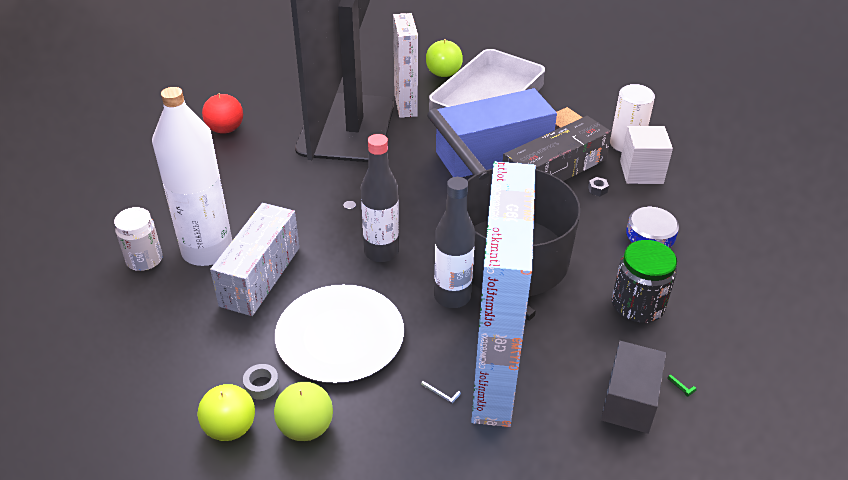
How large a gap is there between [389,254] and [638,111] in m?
0.556

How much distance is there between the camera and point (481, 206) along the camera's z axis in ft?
4.766

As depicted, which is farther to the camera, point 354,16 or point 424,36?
point 424,36

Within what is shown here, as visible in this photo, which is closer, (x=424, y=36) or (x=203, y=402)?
(x=203, y=402)

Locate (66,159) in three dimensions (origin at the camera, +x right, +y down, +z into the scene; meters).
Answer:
(-0.688, -0.155, 1.608)

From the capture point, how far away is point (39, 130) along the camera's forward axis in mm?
1677

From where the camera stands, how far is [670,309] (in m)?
1.334

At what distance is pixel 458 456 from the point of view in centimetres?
113.2

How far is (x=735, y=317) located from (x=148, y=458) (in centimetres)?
90.3

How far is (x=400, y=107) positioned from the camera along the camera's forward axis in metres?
1.704

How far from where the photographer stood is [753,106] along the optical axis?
176.5cm

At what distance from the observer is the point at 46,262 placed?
4.591 ft

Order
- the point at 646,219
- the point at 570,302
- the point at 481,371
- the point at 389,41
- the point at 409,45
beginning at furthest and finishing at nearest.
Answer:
the point at 389,41
the point at 409,45
the point at 646,219
the point at 570,302
the point at 481,371

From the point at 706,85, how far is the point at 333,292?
99.8 centimetres

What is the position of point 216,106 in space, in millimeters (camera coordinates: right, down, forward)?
(-404, -260, 1625)

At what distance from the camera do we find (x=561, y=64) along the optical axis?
6.177 feet

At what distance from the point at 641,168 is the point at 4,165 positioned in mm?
1203
